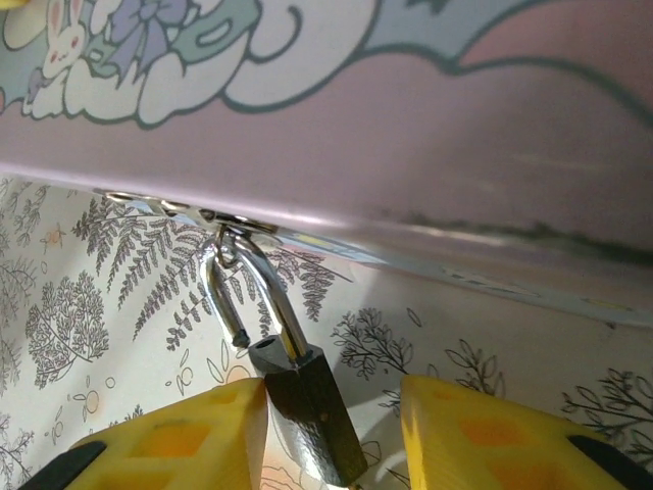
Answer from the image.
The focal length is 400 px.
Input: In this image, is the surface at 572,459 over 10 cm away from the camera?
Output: no
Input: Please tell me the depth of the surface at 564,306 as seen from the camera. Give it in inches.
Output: 3.3 in
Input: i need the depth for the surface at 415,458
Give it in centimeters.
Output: 8.0 cm
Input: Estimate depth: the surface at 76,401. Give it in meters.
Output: 0.170 m
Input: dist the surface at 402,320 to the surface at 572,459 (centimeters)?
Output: 5.2 cm
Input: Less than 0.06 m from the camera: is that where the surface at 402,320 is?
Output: no
